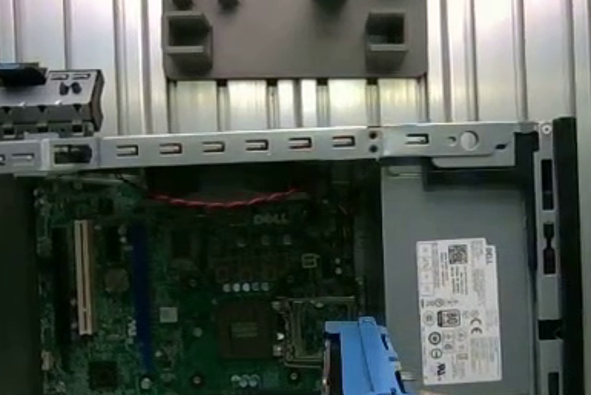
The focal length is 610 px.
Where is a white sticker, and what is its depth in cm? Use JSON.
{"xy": [458, 269], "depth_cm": 32.8}
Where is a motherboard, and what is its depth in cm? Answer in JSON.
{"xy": [188, 305], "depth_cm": 46.6}
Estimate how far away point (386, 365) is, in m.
0.192
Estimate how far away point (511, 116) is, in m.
0.488
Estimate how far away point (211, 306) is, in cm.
46.7
